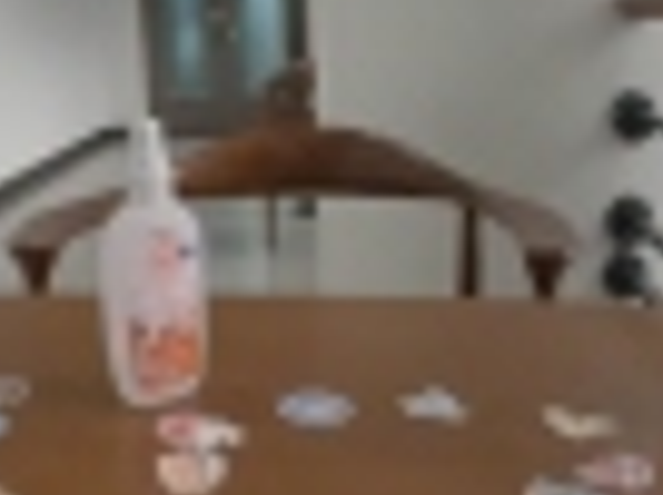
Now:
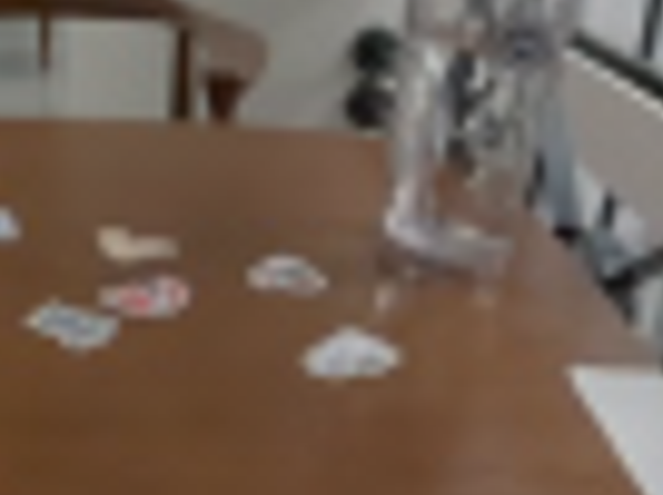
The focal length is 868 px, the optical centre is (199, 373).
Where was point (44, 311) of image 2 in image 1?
[536, 489]
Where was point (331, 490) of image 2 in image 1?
out of view
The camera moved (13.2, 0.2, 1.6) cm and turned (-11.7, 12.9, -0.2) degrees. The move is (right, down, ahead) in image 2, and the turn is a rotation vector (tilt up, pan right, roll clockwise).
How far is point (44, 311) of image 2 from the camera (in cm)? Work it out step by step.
Match in image 1: (536, 489)
Lens distortion: too large to triangulate
Depth by eye ≈ 37.8 cm
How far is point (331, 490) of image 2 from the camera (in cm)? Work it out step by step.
Match in image 1: out of view, so can't triangulate
Depth by eye ≈ 29.5 cm
